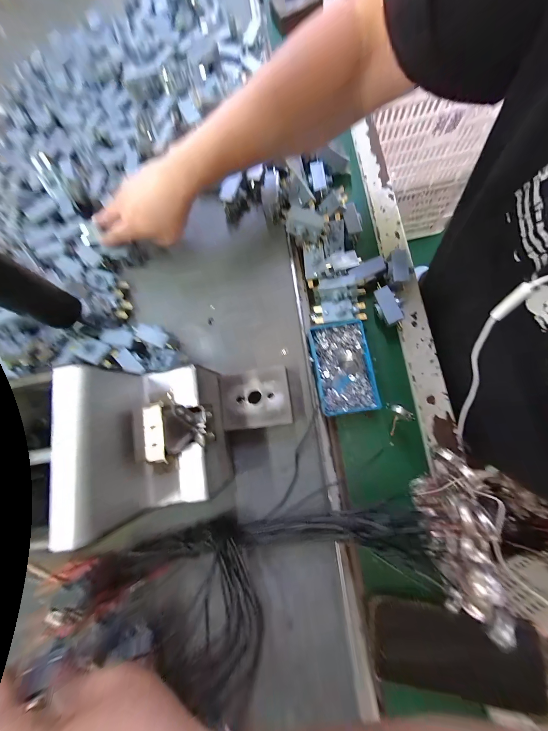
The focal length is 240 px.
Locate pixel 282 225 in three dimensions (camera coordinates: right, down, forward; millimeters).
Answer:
(11, -195, 335)

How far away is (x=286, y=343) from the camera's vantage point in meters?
0.327

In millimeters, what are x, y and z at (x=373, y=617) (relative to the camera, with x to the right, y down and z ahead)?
(118, 299, 286)

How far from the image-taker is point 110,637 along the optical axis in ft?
0.804

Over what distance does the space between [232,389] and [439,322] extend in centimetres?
27.9

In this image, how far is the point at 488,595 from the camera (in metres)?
0.196

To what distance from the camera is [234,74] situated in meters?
0.358

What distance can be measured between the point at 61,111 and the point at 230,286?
44.6 cm

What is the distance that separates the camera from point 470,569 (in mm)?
208

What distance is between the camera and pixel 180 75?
1.131 ft

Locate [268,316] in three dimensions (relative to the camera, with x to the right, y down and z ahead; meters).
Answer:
(-0.007, -0.068, 0.337)

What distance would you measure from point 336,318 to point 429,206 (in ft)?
3.064

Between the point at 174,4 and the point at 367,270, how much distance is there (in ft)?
1.820

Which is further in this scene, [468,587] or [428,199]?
[428,199]

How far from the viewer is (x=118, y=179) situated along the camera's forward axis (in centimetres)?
36.2

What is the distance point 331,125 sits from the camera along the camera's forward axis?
260 mm

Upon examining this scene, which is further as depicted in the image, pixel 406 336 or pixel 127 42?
pixel 127 42

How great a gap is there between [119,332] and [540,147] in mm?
456

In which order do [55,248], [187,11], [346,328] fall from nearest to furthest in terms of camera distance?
[346,328]
[55,248]
[187,11]

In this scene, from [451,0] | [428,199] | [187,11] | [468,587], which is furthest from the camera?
[428,199]

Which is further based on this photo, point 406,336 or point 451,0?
point 406,336

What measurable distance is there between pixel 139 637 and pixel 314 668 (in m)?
0.180

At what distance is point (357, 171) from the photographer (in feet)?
1.192
